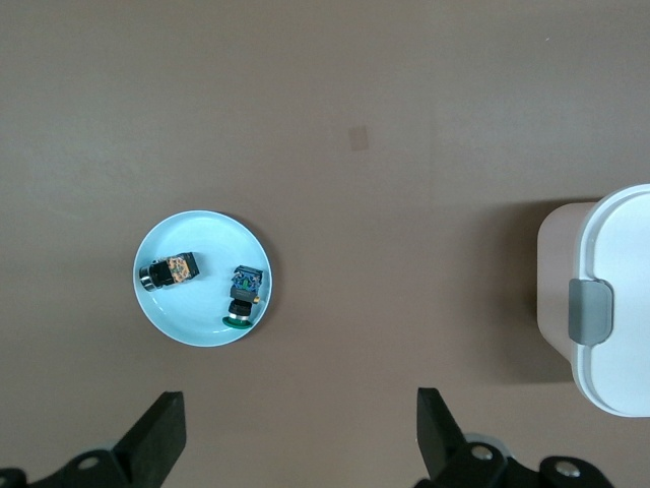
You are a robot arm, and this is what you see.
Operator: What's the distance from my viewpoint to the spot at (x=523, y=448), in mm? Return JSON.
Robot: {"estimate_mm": 569}
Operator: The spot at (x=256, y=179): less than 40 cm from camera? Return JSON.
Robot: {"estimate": false}
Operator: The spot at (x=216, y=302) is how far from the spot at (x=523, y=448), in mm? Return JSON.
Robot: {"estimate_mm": 491}
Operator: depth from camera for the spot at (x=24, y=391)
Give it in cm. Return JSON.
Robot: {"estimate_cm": 57.1}
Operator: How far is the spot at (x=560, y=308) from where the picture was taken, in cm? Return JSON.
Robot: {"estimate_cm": 42.6}
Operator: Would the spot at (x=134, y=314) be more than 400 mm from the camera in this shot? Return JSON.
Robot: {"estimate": true}
